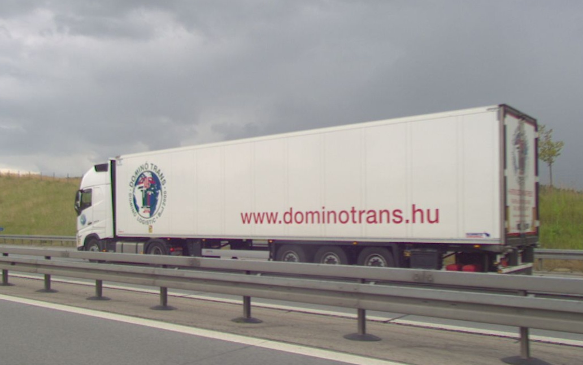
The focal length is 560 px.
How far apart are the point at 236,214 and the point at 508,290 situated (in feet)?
35.6

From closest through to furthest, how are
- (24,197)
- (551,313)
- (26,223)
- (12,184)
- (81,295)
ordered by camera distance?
(551,313), (81,295), (26,223), (24,197), (12,184)

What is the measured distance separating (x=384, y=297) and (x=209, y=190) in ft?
36.3

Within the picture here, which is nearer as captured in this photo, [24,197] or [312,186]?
[312,186]

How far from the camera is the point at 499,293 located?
266 inches

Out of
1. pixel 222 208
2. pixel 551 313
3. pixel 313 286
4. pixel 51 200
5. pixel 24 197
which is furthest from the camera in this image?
pixel 24 197

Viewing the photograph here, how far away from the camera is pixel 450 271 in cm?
672

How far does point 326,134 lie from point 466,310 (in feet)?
29.7

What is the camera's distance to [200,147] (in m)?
17.6

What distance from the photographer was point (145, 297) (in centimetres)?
1240

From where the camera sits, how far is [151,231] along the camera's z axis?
18525 millimetres

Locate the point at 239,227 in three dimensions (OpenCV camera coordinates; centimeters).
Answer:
(-156, 128, 1656)

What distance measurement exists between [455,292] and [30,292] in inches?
364

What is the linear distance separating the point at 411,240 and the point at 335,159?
2.82 meters

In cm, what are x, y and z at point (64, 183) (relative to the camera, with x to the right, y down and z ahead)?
(-2501, 4, 6037)

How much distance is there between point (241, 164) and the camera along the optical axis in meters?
16.6

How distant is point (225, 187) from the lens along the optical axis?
16.9 m

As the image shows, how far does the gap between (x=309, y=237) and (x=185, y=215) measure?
4949 mm

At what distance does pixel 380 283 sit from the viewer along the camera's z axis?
7660 millimetres

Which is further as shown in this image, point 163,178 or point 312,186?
point 163,178

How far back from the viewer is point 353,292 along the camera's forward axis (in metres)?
7.12

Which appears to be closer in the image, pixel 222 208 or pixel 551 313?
pixel 551 313

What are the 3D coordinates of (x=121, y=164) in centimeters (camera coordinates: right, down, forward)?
(-625, -64, 2037)
